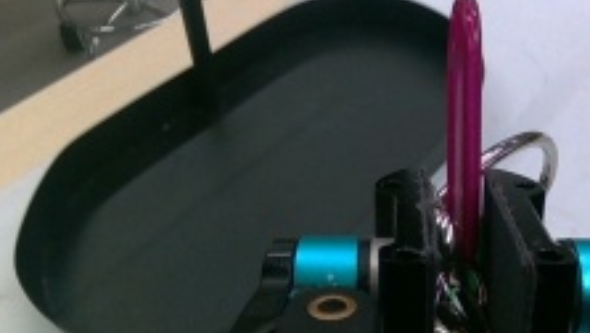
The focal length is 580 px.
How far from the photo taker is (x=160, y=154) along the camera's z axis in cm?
36.2

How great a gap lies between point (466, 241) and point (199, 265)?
222 mm

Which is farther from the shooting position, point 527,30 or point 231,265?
point 527,30

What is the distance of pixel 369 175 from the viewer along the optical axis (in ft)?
1.114

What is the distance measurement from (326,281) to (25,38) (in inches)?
65.03

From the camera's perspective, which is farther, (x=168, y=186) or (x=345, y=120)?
(x=345, y=120)

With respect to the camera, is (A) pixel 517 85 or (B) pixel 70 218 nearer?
(B) pixel 70 218

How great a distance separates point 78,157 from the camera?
335mm

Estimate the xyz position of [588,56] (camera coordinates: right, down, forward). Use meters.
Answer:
(0.215, -0.082, 0.395)

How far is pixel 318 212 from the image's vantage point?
32.5 centimetres

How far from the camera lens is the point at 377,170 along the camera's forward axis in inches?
13.43

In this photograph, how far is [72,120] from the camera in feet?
1.382

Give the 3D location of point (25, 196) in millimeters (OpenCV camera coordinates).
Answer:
(-149, 18, 355)

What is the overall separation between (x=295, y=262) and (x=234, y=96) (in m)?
0.311

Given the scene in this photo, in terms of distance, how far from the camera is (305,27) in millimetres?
417

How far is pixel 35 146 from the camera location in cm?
40.6

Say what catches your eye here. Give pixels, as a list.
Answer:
- pink tag (466, 91)
- ring (525, 154)

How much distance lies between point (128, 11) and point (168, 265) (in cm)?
122.6
